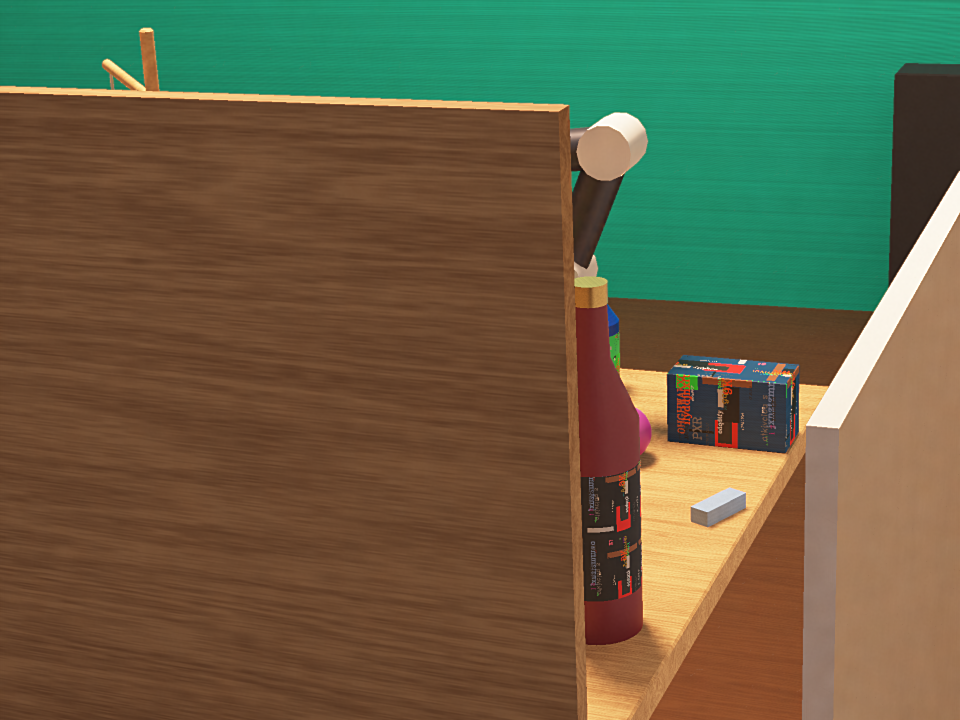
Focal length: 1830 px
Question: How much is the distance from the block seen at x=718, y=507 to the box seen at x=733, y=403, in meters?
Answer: about 0.19 meters

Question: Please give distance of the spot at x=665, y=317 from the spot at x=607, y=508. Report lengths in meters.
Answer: about 3.31 meters

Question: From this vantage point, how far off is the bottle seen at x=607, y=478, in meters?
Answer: about 1.46 meters

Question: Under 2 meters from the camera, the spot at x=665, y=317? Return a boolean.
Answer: false

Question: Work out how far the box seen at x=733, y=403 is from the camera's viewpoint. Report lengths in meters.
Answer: about 1.88 meters

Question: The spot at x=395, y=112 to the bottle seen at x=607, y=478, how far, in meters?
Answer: about 0.43 meters

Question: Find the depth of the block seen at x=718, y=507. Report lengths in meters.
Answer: about 1.72 meters

